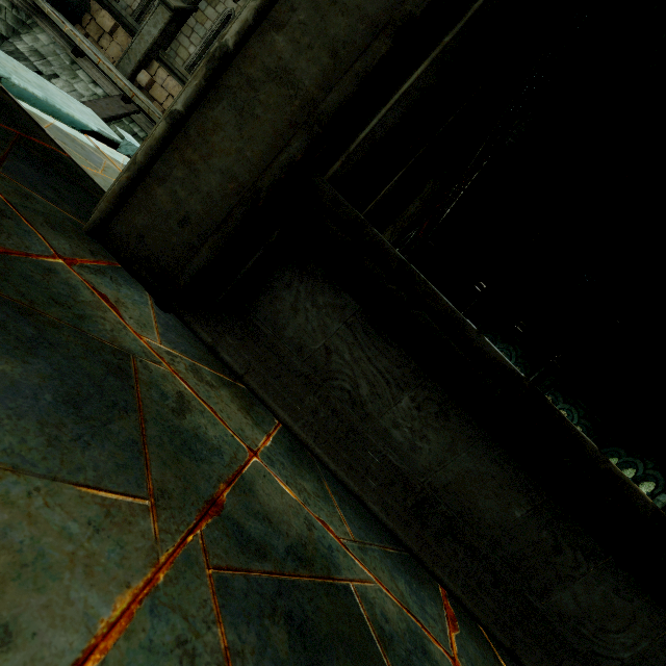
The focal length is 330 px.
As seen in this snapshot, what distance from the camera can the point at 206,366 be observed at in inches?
60.4

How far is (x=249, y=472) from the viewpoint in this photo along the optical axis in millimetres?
1215

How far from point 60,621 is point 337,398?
4.22 feet

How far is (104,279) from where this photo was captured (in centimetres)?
146

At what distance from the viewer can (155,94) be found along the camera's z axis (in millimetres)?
10266

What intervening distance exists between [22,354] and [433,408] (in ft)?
5.24

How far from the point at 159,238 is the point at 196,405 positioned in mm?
858

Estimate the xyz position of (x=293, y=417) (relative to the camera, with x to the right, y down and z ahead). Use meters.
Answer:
(-0.19, 0.41, 1.62)

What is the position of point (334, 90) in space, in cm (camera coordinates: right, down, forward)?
(1, -101, 138)

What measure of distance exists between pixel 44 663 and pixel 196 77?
190cm

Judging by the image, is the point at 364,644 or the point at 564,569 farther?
the point at 564,569

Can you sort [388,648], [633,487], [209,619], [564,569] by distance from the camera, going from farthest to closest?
[564,569] → [633,487] → [388,648] → [209,619]

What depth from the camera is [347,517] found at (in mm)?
1462

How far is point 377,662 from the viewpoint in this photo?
101 centimetres

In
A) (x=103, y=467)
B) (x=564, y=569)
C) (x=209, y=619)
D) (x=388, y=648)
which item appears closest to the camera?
(x=209, y=619)

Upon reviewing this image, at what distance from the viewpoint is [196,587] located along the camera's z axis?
788 millimetres

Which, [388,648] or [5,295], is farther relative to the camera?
[388,648]

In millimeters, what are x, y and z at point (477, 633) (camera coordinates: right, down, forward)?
(667, 1389, 1541)

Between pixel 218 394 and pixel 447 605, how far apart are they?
1433 millimetres

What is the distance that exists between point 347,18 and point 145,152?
41.2 inches

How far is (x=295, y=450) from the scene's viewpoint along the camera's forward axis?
5.12 ft

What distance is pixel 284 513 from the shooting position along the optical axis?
1.19m

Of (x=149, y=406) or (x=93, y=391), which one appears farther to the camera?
(x=149, y=406)
